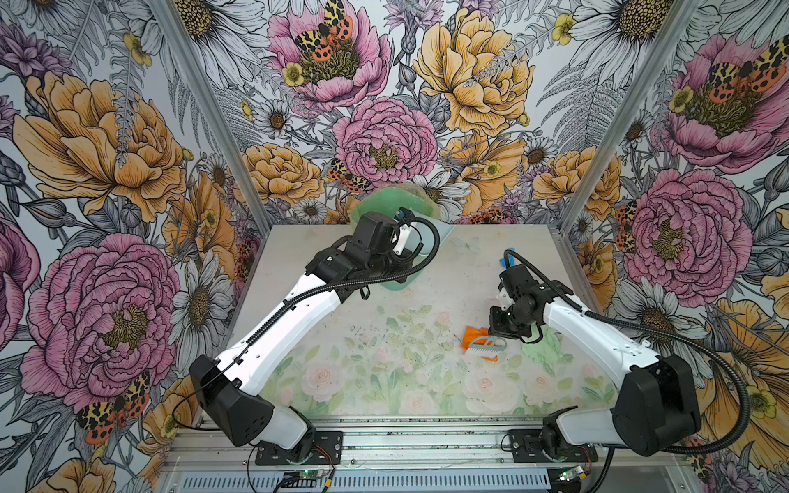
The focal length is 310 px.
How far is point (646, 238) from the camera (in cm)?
87.0
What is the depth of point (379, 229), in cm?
53.6
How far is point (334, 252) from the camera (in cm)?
52.1
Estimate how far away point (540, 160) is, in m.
1.058
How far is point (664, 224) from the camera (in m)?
0.810
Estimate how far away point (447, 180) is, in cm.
110.8
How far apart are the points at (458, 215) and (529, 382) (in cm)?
65.0
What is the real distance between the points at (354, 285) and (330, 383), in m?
0.474
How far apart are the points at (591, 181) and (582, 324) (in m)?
0.761
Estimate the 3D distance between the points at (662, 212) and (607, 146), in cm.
29.0
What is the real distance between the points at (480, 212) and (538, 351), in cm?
55.9
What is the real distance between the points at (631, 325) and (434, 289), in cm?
61.7
